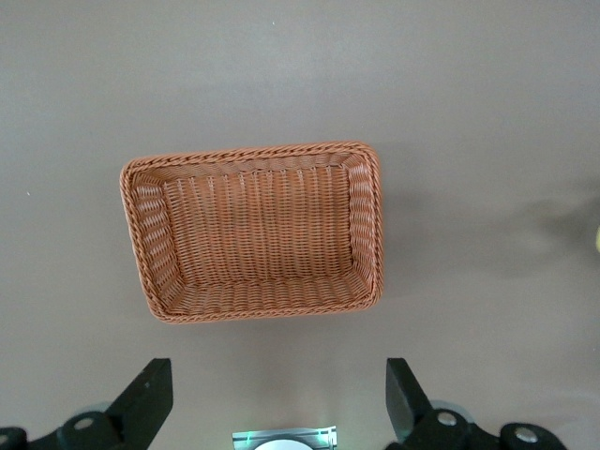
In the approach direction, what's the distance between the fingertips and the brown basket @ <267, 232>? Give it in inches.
15.5in
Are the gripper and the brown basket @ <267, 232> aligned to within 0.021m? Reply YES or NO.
NO
